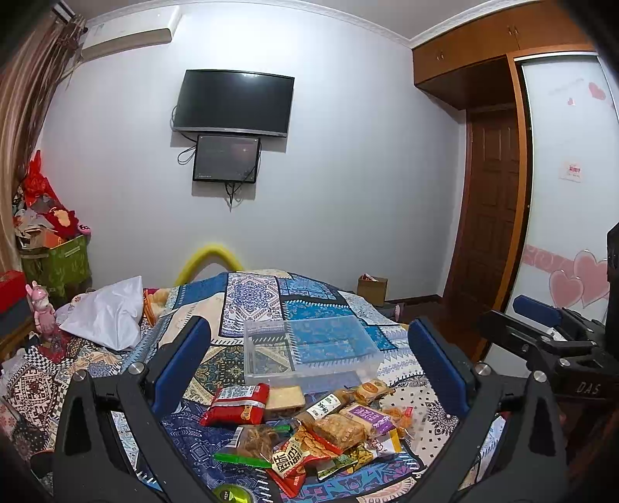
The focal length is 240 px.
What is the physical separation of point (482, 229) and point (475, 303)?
0.663 metres

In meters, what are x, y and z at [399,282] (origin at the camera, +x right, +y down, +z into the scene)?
(0.795, 0.292, 2.004)

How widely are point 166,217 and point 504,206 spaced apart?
2504mm

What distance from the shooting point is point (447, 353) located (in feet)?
0.256

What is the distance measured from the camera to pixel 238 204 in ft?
4.699

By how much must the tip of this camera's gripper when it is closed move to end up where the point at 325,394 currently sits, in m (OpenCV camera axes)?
(0.026, 0.210, 0.219)

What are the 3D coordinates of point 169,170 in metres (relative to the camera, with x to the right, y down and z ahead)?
(-0.878, -0.494, 1.238)

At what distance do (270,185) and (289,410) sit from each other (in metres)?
1.345

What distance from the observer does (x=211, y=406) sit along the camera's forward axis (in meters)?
0.305

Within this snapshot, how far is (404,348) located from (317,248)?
1.184 meters

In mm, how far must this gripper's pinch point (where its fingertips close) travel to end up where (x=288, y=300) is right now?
583

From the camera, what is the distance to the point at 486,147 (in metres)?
1.549

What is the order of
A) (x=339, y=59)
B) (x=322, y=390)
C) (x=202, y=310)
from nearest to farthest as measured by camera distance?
(x=322, y=390) < (x=202, y=310) < (x=339, y=59)

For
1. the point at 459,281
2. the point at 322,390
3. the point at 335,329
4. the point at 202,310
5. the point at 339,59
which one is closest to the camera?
the point at 322,390

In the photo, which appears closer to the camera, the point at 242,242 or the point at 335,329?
the point at 335,329

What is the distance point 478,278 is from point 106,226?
2.937m

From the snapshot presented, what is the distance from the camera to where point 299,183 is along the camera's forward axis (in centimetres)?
151.6

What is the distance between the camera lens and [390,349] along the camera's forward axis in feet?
1.710

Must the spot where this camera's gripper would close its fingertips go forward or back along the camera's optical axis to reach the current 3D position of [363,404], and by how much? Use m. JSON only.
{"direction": "forward", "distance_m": 0.189}

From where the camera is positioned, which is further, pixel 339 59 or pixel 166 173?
pixel 339 59

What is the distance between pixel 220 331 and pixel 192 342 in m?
0.502

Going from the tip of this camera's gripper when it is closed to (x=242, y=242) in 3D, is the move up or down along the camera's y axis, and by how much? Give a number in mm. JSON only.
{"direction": "up", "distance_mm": 85}

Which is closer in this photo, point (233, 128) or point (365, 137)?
point (233, 128)

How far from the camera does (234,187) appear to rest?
1397 millimetres

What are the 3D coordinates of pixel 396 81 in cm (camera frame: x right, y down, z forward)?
(71.5, -139.3, 150.7)

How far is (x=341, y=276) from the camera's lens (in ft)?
5.878

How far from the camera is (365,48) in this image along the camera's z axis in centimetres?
136.2
